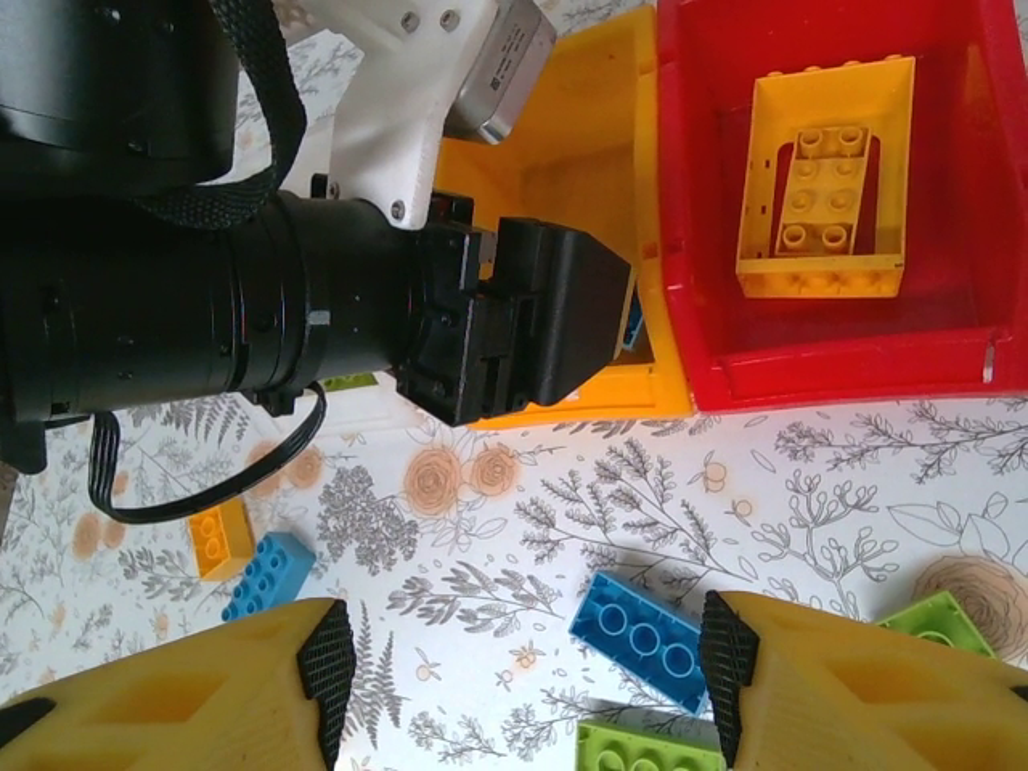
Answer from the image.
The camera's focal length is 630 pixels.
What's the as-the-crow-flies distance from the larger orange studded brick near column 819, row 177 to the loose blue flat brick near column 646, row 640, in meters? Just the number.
0.218
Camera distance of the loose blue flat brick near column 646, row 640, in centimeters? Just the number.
26.9
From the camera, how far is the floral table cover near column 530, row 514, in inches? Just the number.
13.1
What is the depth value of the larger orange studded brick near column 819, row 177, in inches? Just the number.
10.9
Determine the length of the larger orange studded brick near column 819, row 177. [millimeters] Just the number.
101
